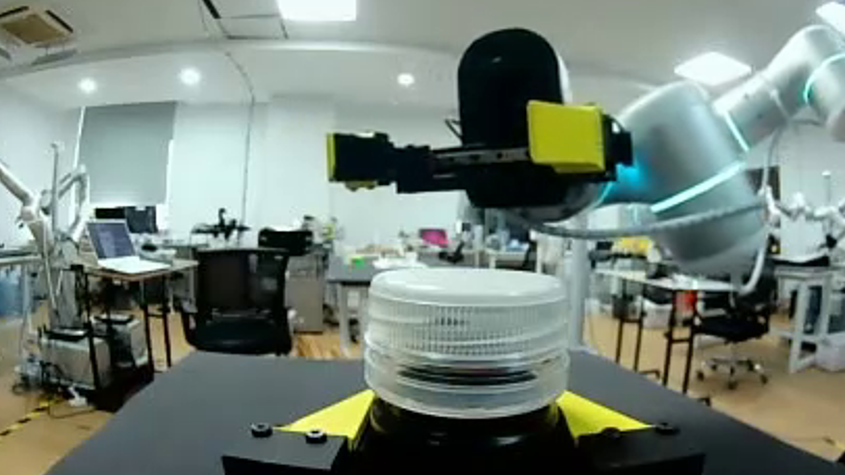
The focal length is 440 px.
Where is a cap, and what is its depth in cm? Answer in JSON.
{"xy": [465, 342], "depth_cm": 7.8}
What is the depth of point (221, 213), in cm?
404.9
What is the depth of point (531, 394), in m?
0.079
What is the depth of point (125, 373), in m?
1.863
